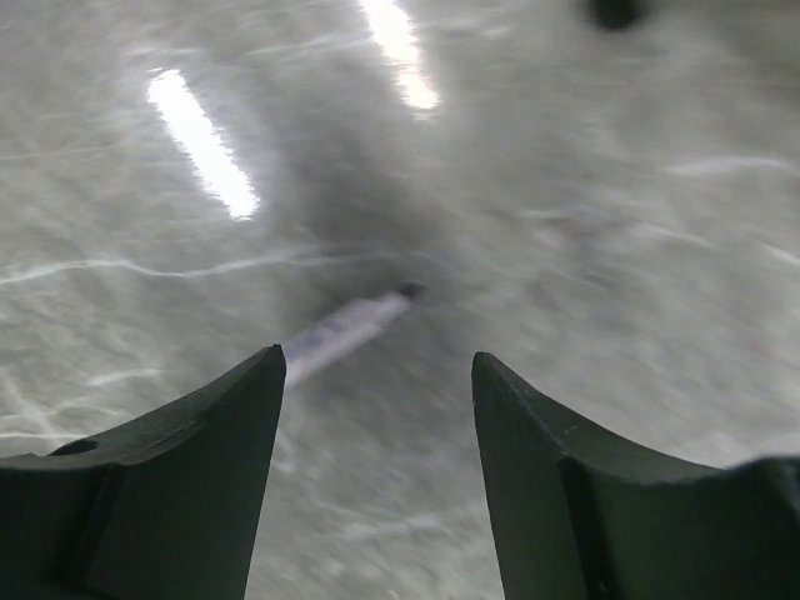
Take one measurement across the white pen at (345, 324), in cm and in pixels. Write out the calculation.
True span: about 1.6 cm
Opposite edges: (338, 311), (358, 345)
Span in the image = sqrt((358 - 338)^2 + (345 - 311)^2) = 39 px
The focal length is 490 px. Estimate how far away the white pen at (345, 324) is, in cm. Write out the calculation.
Distance from the camera = focal length * true span / span in the image = 490 * 1.6 / 39 = 20.1 cm
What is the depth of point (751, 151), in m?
0.175
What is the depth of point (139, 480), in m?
0.067
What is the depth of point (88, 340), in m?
0.177
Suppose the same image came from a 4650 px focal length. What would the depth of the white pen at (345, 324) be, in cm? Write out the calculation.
Distance from the camera = focal length * true span / span in the image = 4650 * 1.6 / 39 = 190.8 cm
